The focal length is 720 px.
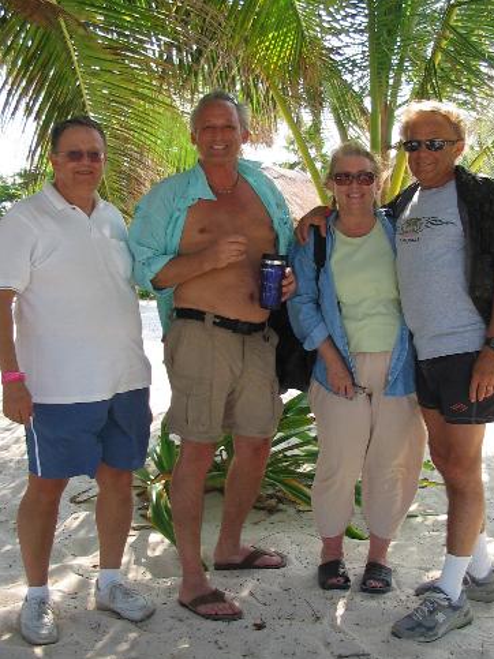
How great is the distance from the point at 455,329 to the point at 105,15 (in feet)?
7.91

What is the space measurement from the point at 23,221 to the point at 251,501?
1649mm

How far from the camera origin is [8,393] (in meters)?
2.61

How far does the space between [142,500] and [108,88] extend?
7.91ft

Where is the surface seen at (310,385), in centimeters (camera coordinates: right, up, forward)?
(29, -25, 329)

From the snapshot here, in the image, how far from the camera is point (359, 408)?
3.09 meters

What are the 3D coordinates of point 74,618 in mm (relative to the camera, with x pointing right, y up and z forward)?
(-689, -1154, 2948)

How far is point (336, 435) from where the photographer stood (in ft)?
10.3

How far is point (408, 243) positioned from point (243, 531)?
6.33 feet

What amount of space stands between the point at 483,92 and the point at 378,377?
253cm

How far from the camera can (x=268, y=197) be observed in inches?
128

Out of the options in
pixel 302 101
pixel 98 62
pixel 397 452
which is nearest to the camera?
pixel 397 452

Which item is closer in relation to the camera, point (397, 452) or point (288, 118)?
point (397, 452)

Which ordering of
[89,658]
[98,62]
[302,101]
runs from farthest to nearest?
[302,101], [98,62], [89,658]

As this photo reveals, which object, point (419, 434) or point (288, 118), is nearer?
point (419, 434)

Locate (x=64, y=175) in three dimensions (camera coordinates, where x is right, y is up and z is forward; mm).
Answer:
(-694, 588, 2756)

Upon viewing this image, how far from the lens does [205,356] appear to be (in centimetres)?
303

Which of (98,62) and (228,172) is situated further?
(98,62)

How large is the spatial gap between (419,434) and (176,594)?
1.26 metres

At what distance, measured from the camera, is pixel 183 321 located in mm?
3065

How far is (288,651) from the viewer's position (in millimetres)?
2701

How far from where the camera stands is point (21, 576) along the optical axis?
3.38 meters

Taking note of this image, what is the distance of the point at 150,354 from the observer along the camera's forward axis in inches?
395
